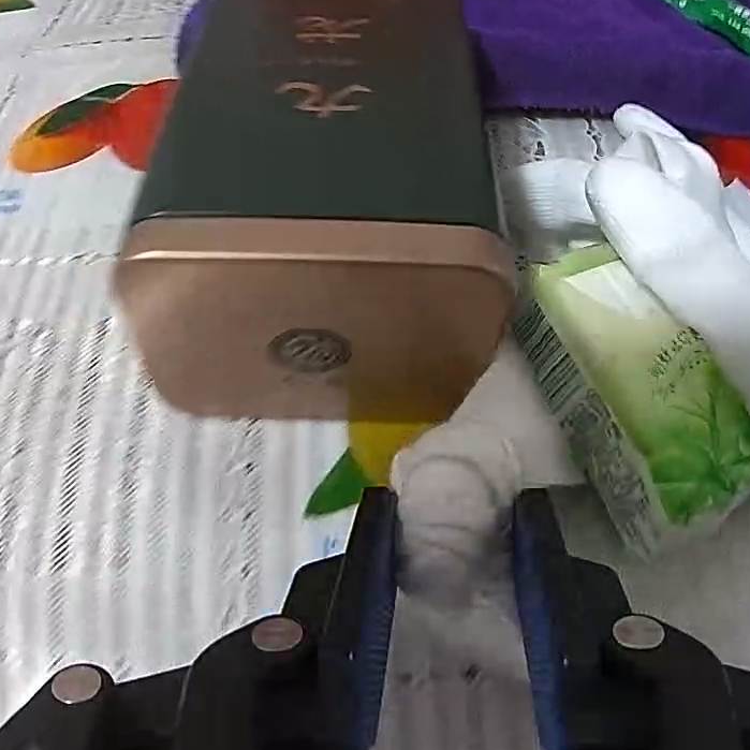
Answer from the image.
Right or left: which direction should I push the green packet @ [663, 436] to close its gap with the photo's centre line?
Left.
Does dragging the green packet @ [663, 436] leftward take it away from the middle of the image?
No.
